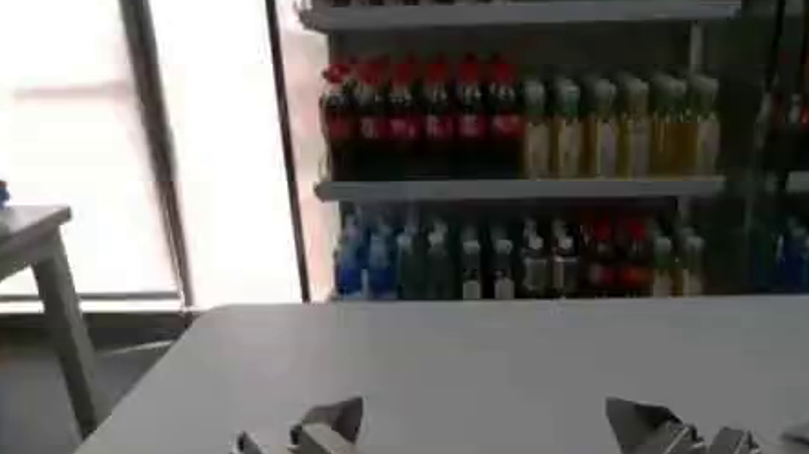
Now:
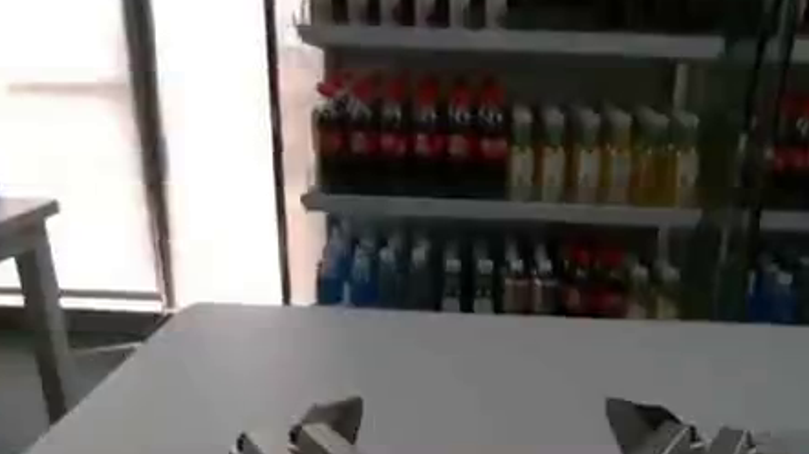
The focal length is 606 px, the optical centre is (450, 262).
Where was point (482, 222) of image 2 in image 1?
[499, 202]
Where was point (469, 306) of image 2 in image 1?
[490, 289]
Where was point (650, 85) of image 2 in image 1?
[665, 49]
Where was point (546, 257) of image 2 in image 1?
[566, 233]
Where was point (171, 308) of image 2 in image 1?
[189, 306]
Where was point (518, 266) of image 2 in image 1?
[538, 244]
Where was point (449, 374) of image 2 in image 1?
[484, 366]
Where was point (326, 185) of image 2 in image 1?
[338, 174]
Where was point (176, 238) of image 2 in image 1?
[190, 235]
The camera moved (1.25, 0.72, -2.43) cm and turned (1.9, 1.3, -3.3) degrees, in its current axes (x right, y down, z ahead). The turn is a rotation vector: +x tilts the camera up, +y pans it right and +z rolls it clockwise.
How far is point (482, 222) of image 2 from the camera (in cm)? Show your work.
In image 1: (499, 202)
Lens distortion: small
Without the rotation = (499, 202) rotated by (-1.9, -1.3, 3.3) degrees = (488, 225)
Shift in x = 488 - 482 = 6 px, too small to triangulate
Depth by eye ≈ 161.1 cm
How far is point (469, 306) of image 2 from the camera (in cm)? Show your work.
In image 1: (490, 289)
Lens distortion: small
Without the rotation = (490, 289) rotated by (-1.9, -1.3, 3.3) degrees = (474, 311)
Shift in x = 474 - 469 = 5 px, too small to triangulate
Depth by eye ≈ 144.5 cm
